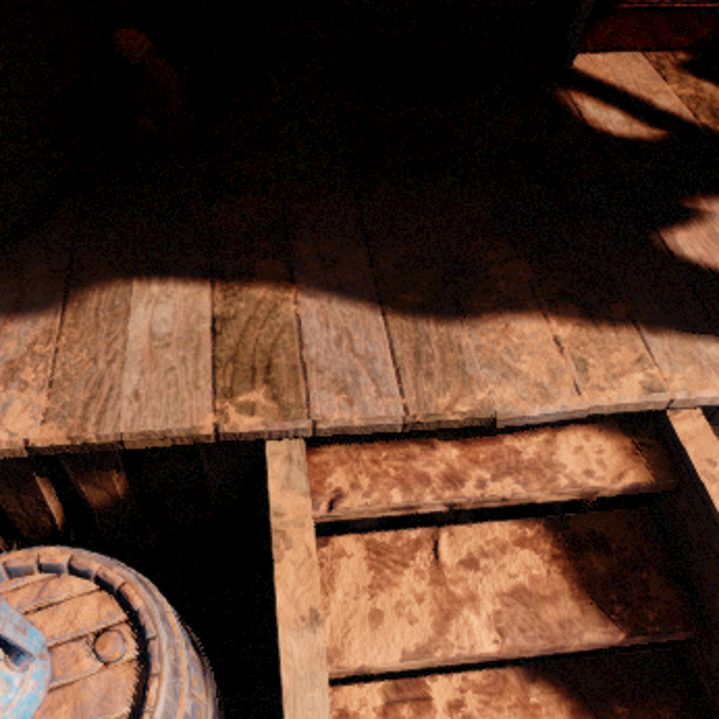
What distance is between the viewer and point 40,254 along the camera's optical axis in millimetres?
2100

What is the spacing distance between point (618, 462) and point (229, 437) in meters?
1.10

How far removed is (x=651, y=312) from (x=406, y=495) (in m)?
0.97

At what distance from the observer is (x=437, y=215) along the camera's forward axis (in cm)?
237

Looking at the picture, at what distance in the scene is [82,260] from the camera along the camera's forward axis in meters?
2.09

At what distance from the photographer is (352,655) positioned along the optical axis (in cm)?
168

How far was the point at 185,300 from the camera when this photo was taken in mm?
1999

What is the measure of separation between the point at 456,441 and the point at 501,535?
307 mm

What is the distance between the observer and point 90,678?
4.27 ft

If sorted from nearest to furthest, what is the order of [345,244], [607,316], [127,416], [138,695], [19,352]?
1. [138,695]
2. [127,416]
3. [19,352]
4. [607,316]
5. [345,244]

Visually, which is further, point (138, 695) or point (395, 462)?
point (395, 462)

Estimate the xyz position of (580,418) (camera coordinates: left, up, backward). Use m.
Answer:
(-0.66, -0.18, -2.01)

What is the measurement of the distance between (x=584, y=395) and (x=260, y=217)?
1204mm

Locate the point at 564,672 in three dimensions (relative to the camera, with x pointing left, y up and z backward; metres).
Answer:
(-0.58, -0.89, -1.87)

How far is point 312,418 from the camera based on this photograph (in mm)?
1755

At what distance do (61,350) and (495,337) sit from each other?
49.3 inches

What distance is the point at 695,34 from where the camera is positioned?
3232 mm

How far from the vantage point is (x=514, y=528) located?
6.40 feet

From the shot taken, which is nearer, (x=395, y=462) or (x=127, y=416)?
(x=127, y=416)

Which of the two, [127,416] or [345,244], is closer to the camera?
[127,416]

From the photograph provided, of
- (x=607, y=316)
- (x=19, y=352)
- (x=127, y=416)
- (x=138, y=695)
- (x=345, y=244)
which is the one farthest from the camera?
(x=345, y=244)

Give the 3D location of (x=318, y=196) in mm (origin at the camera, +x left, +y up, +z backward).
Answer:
(149, 575, -2398)

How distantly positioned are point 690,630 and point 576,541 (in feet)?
1.17
